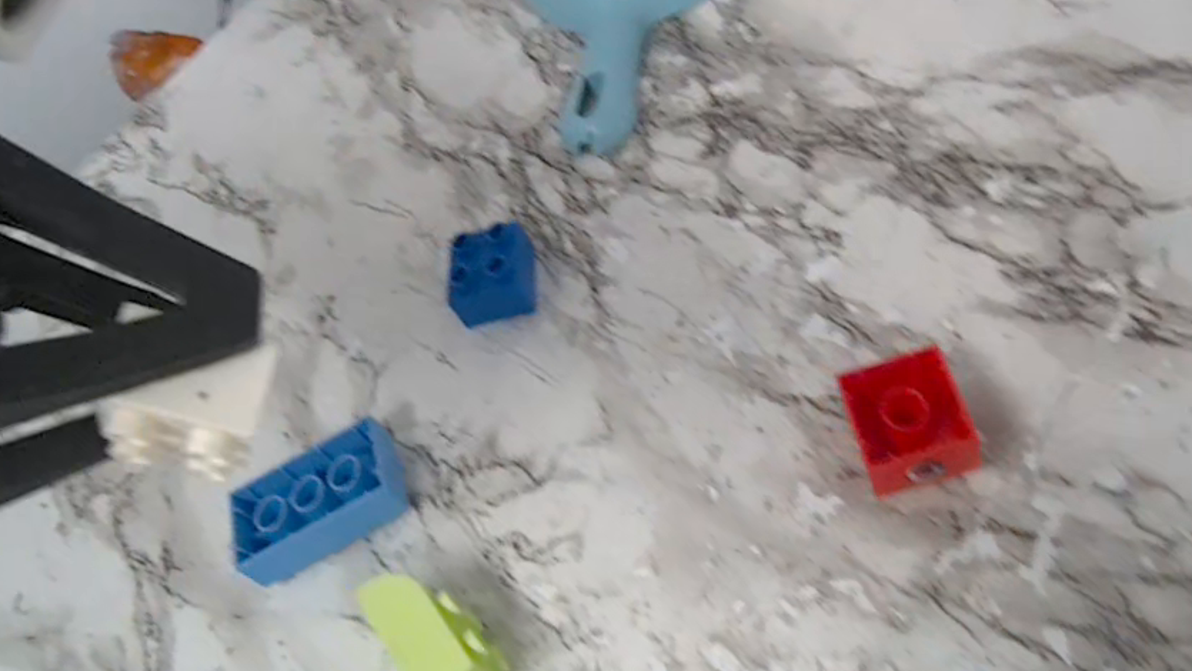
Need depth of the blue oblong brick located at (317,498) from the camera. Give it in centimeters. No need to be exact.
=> 35
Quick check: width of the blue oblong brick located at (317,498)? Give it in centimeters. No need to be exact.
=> 4
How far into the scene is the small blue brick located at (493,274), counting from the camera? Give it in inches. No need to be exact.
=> 15
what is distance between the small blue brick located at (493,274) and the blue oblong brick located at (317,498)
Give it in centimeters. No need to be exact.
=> 10
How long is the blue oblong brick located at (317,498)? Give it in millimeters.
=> 72
